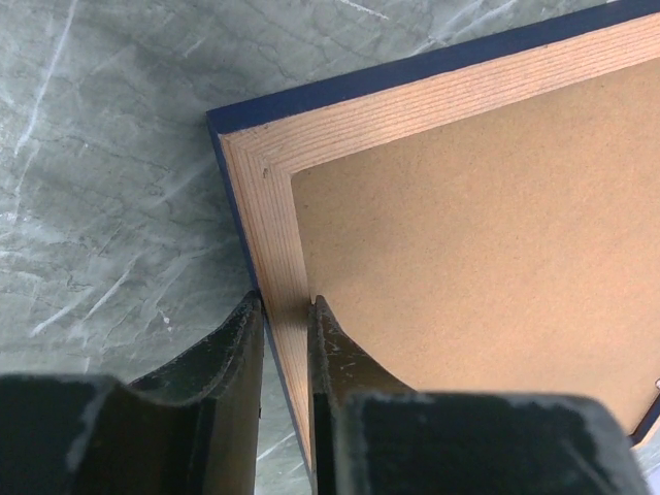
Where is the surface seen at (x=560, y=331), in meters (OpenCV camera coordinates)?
(0.127, 0.046, 0.251)

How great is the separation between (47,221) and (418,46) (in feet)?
0.37

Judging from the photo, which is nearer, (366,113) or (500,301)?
(366,113)

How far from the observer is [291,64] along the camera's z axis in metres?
0.12

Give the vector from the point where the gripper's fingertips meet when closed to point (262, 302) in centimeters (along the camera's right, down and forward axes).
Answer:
(-0.7, -0.2, -1.4)

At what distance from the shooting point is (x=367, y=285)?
0.16 metres

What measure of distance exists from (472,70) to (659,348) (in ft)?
1.06

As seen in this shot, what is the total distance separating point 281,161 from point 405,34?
51 millimetres

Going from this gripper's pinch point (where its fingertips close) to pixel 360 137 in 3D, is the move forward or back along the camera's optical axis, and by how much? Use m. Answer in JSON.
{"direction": "back", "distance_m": 0.030}

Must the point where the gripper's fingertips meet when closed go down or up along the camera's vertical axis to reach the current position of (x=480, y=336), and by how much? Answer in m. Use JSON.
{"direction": "down", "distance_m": 0.024}

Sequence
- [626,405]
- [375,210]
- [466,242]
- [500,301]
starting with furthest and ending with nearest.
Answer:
1. [626,405]
2. [500,301]
3. [466,242]
4. [375,210]

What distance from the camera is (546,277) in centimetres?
21.1

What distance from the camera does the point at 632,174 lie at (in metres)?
0.19

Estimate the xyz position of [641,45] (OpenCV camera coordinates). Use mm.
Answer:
(96, -62, 141)

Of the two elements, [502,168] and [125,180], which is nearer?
[125,180]

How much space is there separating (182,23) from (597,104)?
5.51 inches

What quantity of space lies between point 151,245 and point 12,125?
46mm

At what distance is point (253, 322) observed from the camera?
0.12 metres

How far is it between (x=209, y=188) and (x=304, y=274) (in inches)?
1.55

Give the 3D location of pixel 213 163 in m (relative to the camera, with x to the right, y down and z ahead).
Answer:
(-0.032, -0.023, 0.122)

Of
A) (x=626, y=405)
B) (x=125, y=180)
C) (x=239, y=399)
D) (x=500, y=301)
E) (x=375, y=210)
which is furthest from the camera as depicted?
(x=626, y=405)

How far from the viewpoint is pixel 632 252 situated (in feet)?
0.77

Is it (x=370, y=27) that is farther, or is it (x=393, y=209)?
(x=393, y=209)

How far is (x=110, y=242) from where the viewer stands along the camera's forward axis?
0.12 m

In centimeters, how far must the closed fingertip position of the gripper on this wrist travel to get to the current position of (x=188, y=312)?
3.4

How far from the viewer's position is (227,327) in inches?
4.27

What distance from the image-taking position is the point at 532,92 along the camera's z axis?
0.13 metres
